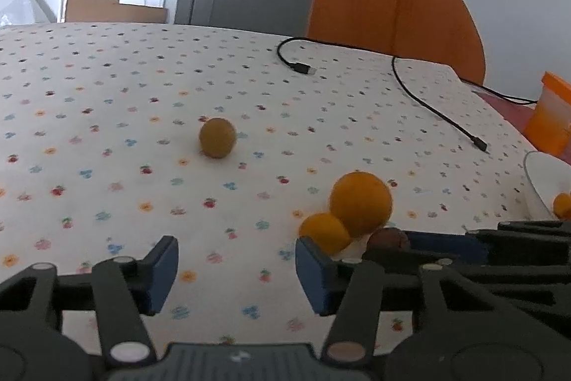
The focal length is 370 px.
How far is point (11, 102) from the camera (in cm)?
24.6
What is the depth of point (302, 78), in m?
0.376
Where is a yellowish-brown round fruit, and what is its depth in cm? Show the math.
Pixel: (216, 137)
Opposite edges: (217, 117), (217, 158)
Apparent size = 158 - 117 = 41 px
True size ≈ 2.6 cm
Depth = focal length · true size / apparent size = 370 · 2.6 / 41 = 23.5 cm
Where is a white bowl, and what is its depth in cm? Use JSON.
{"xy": [550, 177], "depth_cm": 28.9}
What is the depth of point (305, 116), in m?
0.308
